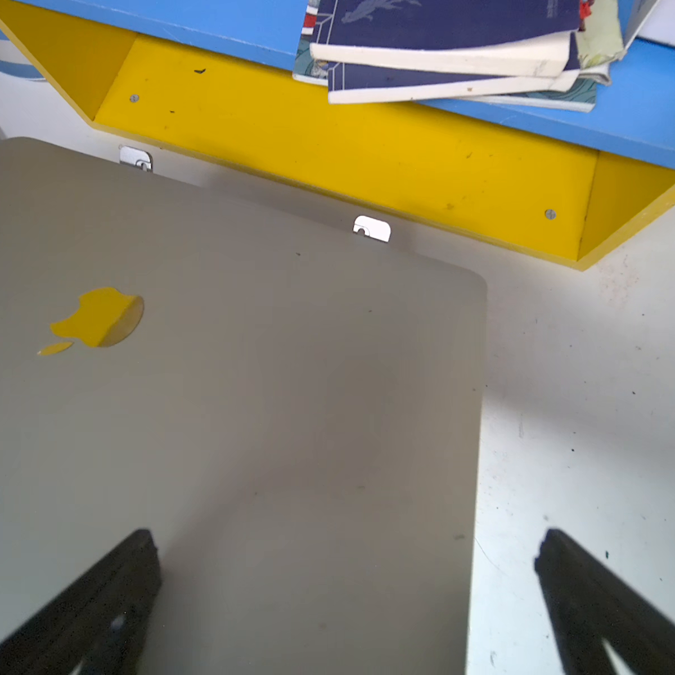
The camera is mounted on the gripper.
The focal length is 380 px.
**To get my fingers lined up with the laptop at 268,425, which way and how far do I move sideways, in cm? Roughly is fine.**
left by 3 cm

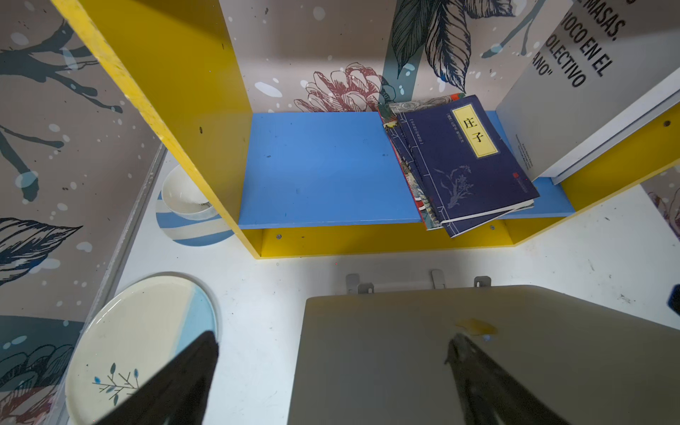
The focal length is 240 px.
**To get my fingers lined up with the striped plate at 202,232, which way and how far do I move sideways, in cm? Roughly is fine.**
left by 26 cm

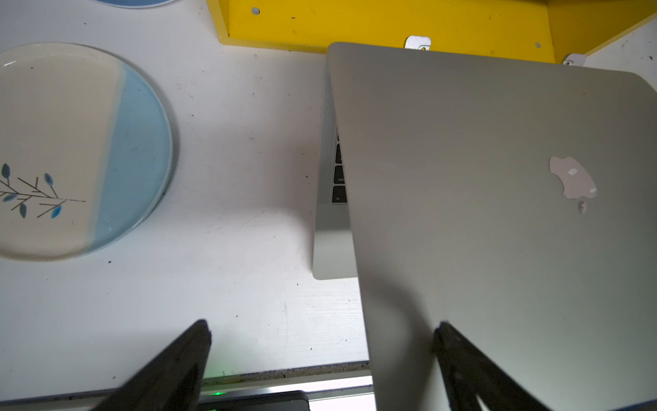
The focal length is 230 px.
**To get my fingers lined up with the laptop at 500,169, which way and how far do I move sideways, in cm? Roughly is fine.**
right by 11 cm

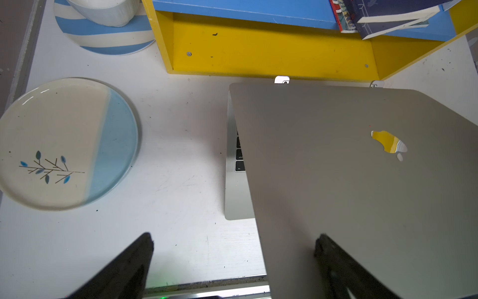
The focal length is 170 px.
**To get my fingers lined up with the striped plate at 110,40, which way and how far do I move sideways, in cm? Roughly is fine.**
left by 24 cm

